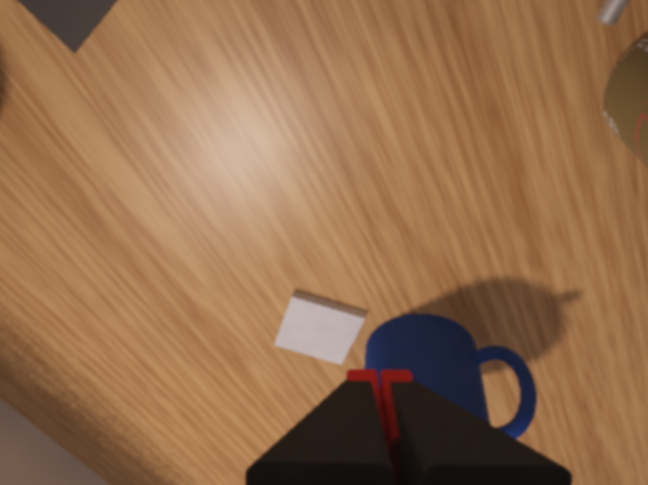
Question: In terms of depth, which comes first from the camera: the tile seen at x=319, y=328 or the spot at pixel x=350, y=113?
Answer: The spot at pixel x=350, y=113.

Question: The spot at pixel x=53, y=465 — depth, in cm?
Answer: 53.3 cm.

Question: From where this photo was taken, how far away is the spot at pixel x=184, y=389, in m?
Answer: 0.457 m.

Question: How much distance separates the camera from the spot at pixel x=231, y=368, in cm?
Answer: 43.0 cm.

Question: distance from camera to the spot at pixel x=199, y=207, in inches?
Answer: 13.0 in.

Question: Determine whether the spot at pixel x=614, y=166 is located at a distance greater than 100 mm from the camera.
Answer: Yes.

